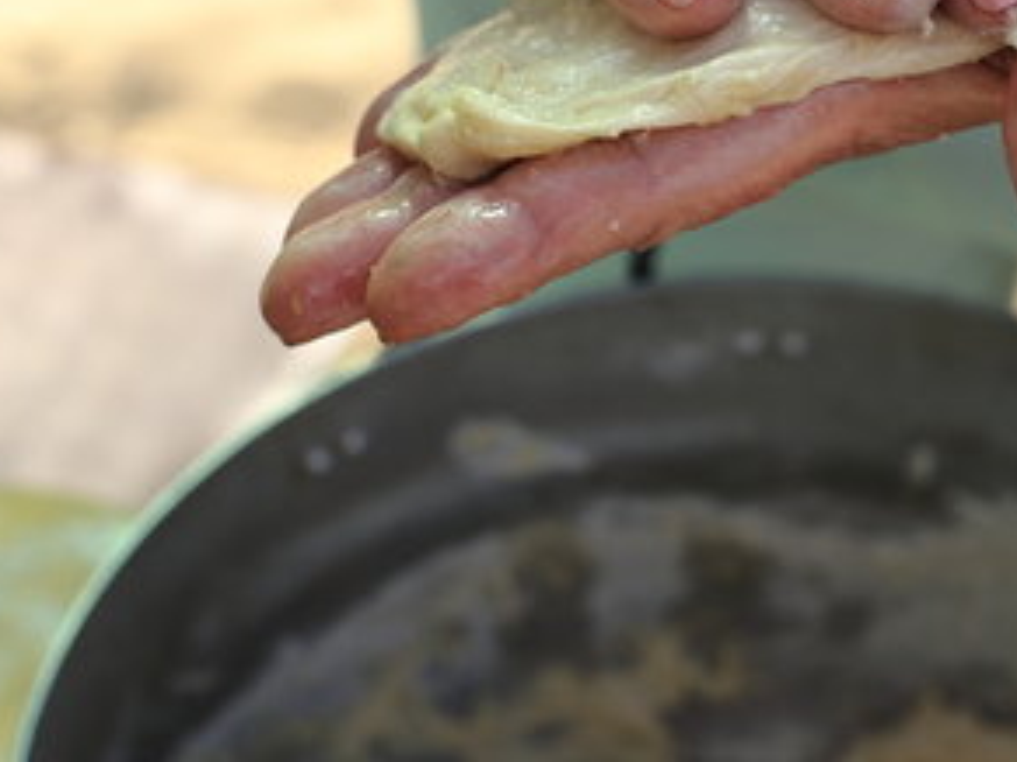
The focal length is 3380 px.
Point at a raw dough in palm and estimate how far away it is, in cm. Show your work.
Position in the image: (634, 71)
Endpoints: (382, 120), (997, 43)
Apparent span = √((997 − 382)² + (120 − 43)²) = 620 px
Physical span ≈ 11.0 cm
Distance from the camera = focal length × physical span / apparent span = 3380 × 11.0 / 620 = 60.0 cm
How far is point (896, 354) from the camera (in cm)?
72.0
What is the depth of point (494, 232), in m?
0.575
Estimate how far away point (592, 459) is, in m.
0.736
